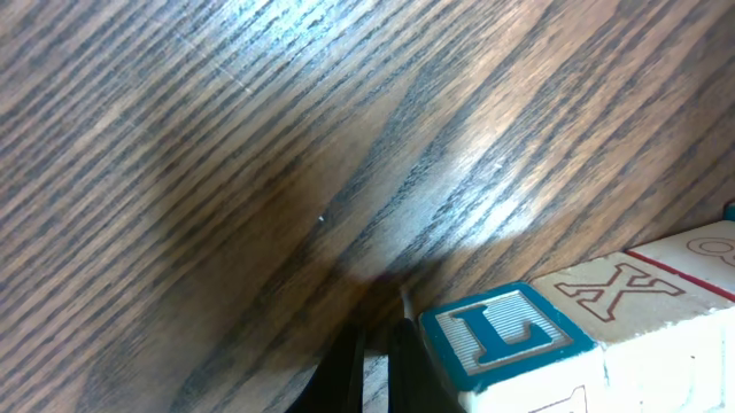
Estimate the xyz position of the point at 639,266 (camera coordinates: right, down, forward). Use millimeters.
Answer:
(67, 15, 91)

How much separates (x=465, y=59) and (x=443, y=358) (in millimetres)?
65

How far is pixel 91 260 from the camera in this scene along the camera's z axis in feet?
0.27

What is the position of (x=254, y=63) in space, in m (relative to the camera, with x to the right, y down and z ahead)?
(-0.024, -0.030, 0.076)

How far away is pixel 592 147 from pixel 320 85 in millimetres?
68

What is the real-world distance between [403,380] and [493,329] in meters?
0.03

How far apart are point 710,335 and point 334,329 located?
7.9 cm

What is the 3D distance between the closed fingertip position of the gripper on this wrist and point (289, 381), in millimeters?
23

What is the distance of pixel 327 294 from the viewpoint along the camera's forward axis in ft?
0.30

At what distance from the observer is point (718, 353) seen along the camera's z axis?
74 millimetres

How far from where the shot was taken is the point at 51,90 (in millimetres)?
72

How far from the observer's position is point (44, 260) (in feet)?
0.26

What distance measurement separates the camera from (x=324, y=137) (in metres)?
0.08

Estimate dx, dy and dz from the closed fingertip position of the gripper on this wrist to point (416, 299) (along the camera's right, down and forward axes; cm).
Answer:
(1.3, -1.0, 0.1)

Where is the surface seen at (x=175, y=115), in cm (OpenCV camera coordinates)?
(-4.0, -1.9, 7.7)

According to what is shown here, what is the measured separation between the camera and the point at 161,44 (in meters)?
0.07

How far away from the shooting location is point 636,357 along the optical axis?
0.07m

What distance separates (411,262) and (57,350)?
3.35 inches

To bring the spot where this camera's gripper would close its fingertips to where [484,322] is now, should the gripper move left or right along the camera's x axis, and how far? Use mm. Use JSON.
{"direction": "right", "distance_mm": 27}

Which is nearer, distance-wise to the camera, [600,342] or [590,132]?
[600,342]

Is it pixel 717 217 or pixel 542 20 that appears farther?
pixel 717 217

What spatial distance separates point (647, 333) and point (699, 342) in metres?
0.01

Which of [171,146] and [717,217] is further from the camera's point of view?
[717,217]

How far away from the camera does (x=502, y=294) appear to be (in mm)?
94
